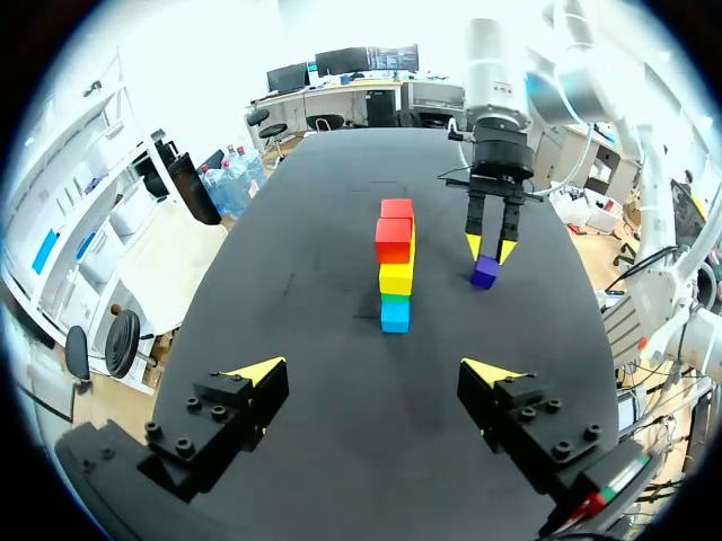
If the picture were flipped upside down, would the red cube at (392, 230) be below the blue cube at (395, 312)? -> Yes
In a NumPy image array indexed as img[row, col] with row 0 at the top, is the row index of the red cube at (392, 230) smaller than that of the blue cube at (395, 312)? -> Yes
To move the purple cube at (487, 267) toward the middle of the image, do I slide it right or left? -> Left
